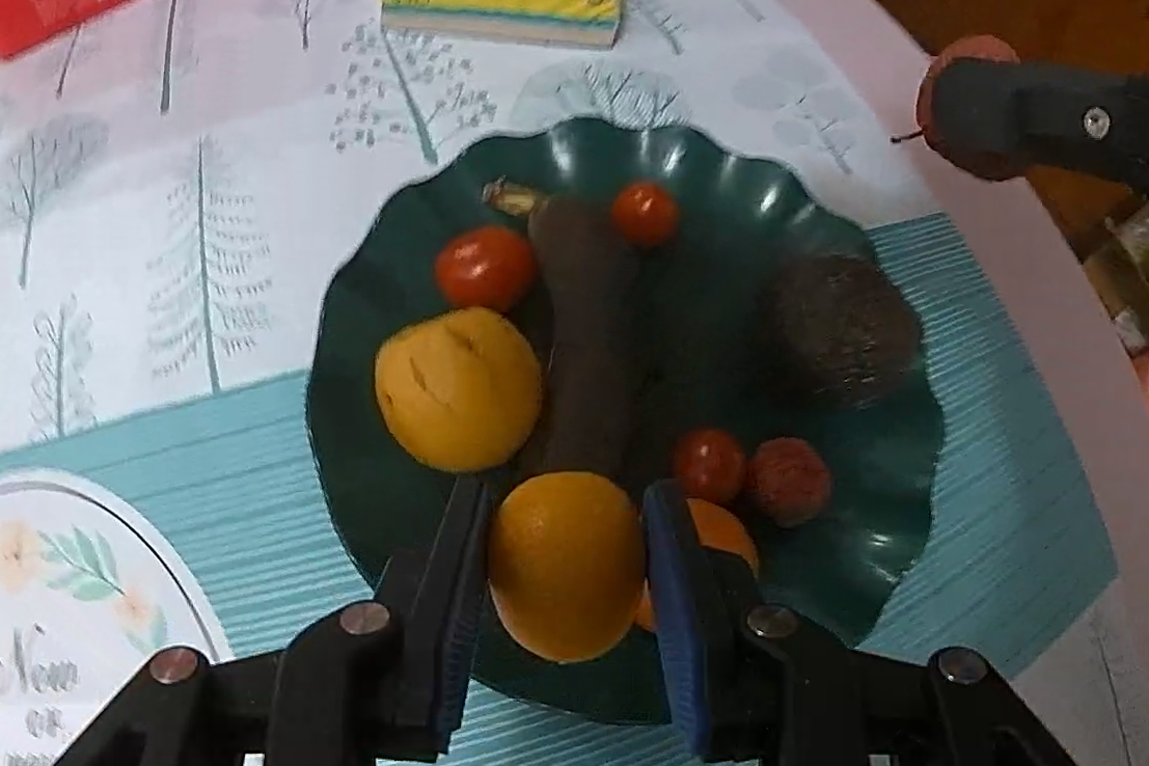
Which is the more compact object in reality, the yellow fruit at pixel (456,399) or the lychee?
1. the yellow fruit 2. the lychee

2.

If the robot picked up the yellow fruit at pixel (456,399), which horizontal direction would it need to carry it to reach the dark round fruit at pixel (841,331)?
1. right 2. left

1.

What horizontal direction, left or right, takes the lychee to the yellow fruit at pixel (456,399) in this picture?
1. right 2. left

2.

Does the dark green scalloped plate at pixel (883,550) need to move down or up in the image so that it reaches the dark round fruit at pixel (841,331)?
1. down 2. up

2.

